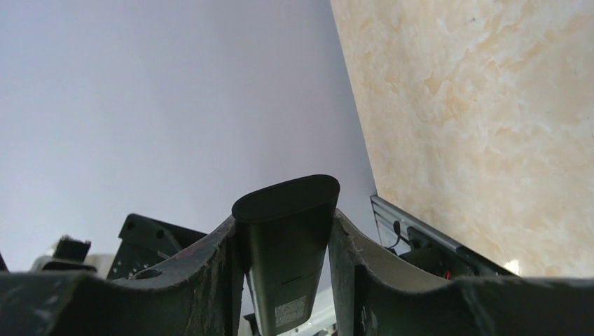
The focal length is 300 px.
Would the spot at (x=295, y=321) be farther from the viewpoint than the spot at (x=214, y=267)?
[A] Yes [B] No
[A]
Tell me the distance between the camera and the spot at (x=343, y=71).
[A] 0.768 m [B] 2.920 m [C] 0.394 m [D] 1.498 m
[A]
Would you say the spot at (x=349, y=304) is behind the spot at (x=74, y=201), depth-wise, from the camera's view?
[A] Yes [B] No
[B]
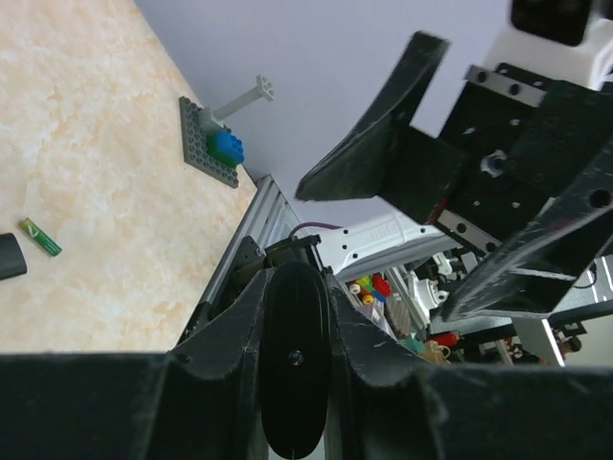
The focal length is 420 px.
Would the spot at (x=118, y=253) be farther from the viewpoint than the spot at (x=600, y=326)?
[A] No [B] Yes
[A]
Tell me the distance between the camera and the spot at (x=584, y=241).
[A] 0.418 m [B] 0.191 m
[B]
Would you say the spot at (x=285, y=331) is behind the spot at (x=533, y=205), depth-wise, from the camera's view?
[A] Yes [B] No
[B]
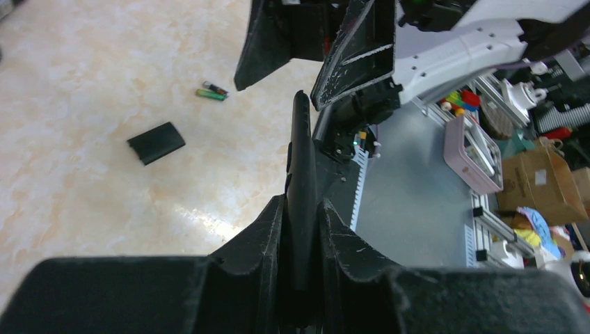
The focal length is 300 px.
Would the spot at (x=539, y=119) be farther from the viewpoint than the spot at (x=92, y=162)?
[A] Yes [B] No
[A]
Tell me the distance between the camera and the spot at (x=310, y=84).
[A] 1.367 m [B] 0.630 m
[B]
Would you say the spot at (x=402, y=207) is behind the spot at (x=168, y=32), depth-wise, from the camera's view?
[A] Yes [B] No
[A]
